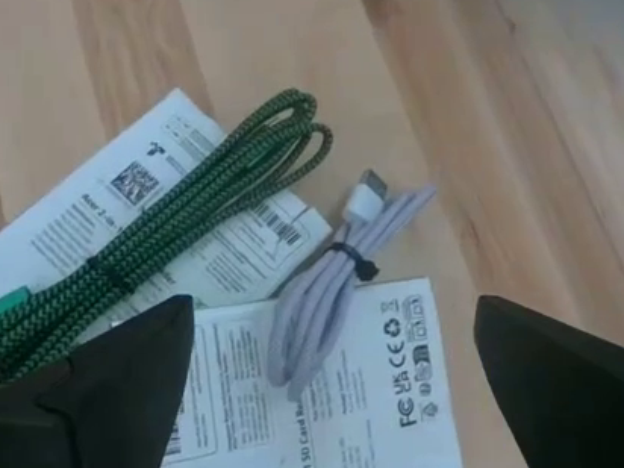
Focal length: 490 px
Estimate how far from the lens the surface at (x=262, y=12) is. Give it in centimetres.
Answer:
approx. 22.9 cm
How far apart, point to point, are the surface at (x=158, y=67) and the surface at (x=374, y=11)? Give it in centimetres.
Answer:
approx. 11.0 cm
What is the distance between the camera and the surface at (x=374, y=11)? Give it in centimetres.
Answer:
approx. 24.4 cm
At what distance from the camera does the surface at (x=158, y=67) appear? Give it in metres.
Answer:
approx. 0.210 m
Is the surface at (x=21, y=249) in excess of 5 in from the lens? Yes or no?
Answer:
yes
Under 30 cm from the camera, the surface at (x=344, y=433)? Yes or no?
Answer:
yes
